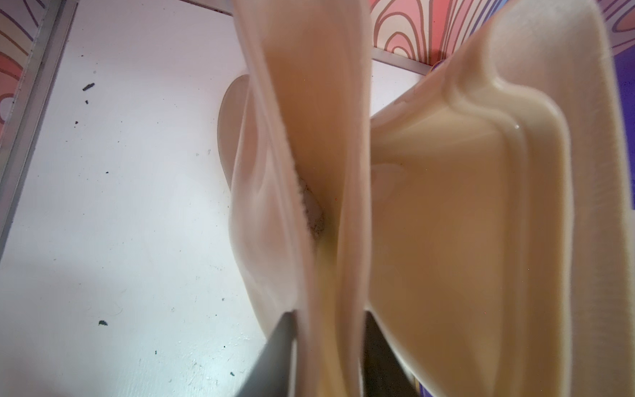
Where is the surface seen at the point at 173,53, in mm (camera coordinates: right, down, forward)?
(-183, -174, 309)

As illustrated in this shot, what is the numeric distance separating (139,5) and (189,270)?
316 millimetres

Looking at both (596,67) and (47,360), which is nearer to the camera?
(596,67)

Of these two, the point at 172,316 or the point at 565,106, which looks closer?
the point at 565,106

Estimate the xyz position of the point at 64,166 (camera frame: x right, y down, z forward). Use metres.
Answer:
(-0.276, -0.034, 0.273)

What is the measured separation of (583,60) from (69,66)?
440 millimetres

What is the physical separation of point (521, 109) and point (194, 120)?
0.326 m

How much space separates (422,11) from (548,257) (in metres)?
0.375

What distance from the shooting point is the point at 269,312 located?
283 millimetres

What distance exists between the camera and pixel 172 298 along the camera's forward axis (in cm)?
28.4

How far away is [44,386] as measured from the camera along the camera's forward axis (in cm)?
25.3

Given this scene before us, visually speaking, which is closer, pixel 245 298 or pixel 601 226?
pixel 601 226

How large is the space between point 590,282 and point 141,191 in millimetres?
362

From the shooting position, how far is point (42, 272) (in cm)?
26.1

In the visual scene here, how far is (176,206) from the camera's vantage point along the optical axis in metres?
0.293

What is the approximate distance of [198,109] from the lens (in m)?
0.309

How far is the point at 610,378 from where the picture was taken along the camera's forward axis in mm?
71

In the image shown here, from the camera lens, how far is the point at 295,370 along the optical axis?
71 mm

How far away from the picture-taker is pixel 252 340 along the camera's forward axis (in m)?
0.298

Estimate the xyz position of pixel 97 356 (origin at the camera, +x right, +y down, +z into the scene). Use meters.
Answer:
(-0.227, 0.152, 0.264)

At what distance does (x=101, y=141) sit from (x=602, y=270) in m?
0.405
